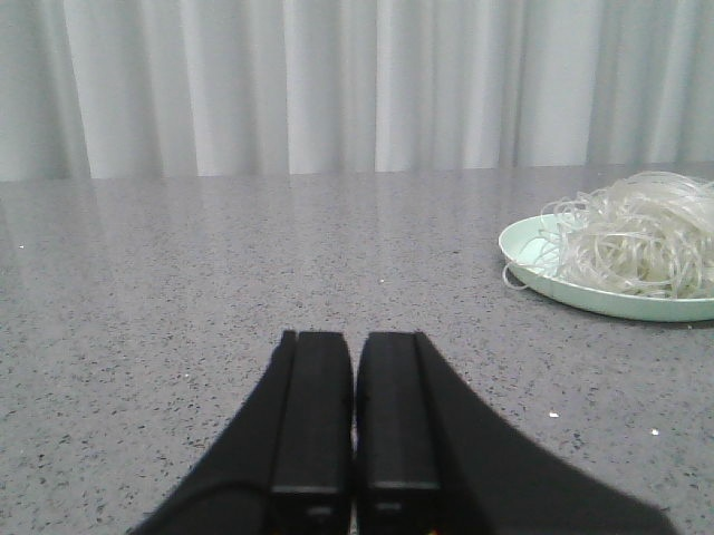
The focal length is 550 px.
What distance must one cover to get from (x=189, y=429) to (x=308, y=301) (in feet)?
0.472

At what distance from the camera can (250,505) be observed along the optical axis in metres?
0.063

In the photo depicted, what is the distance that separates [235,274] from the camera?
441mm

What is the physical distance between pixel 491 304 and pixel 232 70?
550 millimetres

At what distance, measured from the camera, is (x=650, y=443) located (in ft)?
0.798

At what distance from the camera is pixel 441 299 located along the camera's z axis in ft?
1.270

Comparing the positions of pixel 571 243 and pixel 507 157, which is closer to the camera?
pixel 571 243

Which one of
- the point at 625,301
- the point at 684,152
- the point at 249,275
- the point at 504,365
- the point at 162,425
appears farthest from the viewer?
the point at 684,152

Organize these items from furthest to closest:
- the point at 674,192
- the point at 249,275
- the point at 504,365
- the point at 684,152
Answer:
the point at 684,152 → the point at 249,275 → the point at 674,192 → the point at 504,365

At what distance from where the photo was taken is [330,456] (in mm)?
77

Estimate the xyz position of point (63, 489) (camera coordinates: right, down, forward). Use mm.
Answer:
(-122, 102, 228)

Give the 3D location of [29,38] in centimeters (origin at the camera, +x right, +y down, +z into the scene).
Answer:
(-44.1, -27.5, 74.1)

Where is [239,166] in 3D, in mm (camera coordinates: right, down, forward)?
(-175, -113, 808)

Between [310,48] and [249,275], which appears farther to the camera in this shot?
[310,48]

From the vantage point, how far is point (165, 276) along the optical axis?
443 millimetres

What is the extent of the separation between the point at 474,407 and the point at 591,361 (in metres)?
0.253

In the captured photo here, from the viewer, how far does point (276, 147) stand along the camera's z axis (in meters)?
0.801

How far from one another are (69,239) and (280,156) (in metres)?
0.336

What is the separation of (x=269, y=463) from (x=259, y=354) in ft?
0.847

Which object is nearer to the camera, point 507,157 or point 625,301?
point 625,301

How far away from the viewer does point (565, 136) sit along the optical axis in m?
0.788

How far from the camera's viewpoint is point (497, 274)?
424mm
